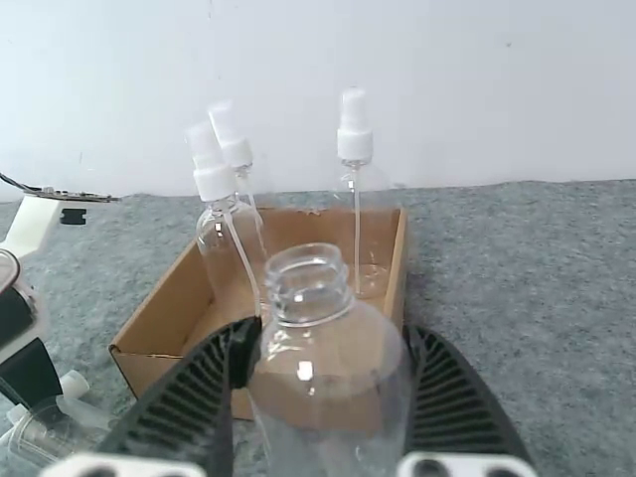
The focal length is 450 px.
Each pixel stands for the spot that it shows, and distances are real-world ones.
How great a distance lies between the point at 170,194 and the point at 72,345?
0.722 feet

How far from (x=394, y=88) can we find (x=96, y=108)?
0.31 metres

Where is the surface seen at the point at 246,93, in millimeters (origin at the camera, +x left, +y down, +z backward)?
(64, -135, -427)

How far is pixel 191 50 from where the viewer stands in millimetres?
414

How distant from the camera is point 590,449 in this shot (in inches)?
8.05

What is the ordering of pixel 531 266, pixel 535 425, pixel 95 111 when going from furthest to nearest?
pixel 95 111
pixel 531 266
pixel 535 425

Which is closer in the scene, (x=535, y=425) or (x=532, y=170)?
(x=535, y=425)

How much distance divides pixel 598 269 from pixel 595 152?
0.14 meters

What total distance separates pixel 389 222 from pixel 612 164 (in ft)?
0.76

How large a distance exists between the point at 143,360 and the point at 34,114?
0.38 meters

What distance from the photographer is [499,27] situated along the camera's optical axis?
357 mm

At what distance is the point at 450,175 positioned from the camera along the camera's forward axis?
1.429 feet

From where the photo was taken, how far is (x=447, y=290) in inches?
12.05

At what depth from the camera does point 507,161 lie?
41.6 centimetres

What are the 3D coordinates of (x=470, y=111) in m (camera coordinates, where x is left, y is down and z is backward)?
(-0.137, -0.110, -0.397)

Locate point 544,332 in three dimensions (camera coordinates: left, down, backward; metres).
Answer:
(-0.135, 0.057, -0.265)

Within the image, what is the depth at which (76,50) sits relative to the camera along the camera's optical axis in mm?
437

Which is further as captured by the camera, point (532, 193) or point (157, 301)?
point (532, 193)

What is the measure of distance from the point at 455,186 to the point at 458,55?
0.12 metres

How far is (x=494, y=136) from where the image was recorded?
15.96 inches

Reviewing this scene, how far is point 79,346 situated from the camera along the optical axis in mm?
332

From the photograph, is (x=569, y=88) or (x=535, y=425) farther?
(x=569, y=88)

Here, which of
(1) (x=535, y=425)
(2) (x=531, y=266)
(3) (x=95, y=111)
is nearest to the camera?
(1) (x=535, y=425)
